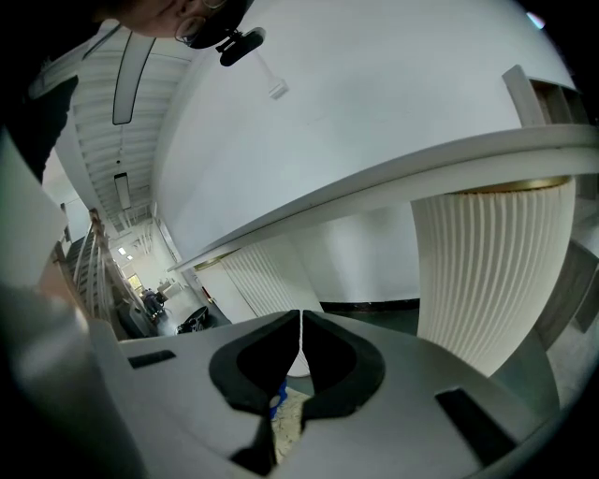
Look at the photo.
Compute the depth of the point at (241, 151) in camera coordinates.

28.3 inches

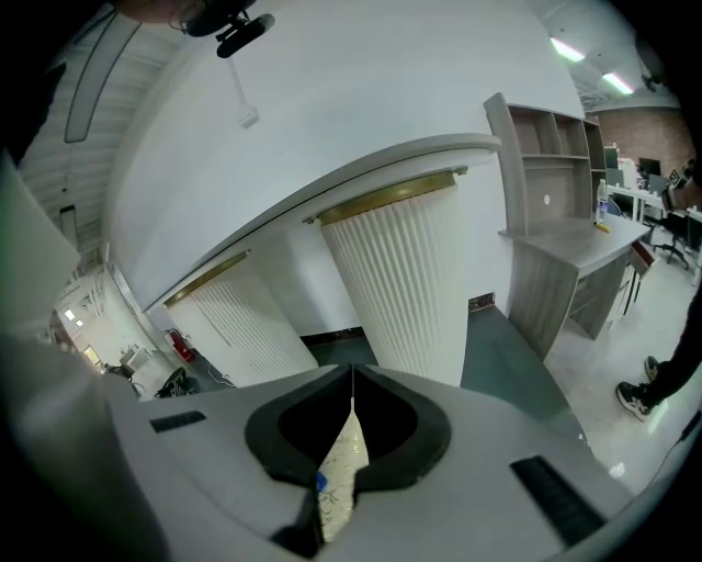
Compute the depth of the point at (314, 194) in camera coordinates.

6.5 inches

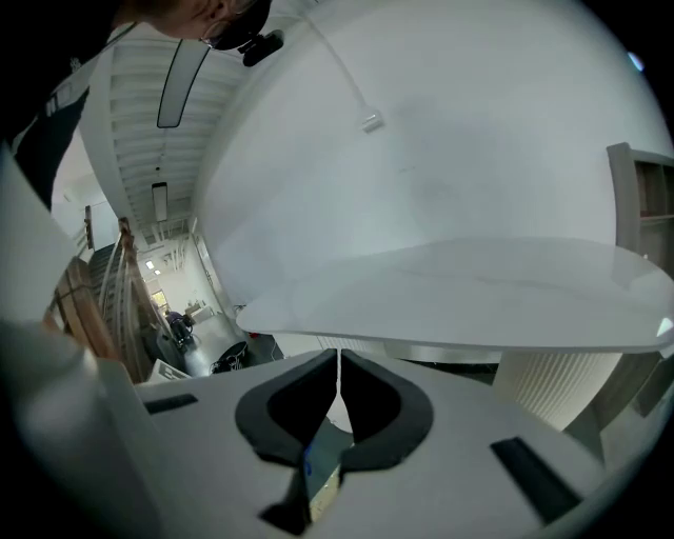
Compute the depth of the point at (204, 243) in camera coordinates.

95.0 inches

